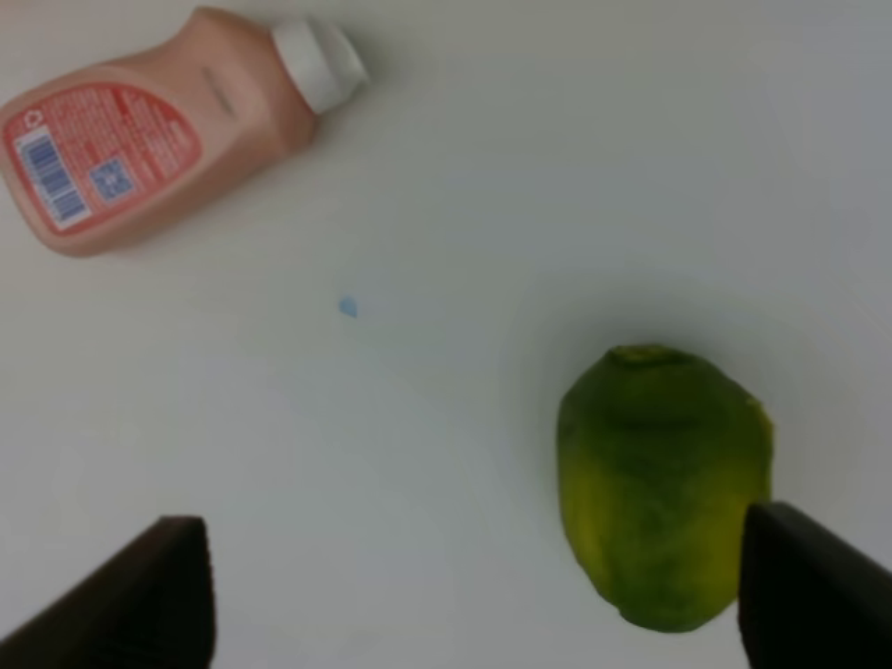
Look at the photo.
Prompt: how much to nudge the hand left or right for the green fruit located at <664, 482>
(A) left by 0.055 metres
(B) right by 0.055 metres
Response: (B)

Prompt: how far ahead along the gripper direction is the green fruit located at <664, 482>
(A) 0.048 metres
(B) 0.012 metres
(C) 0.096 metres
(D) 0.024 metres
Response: (C)

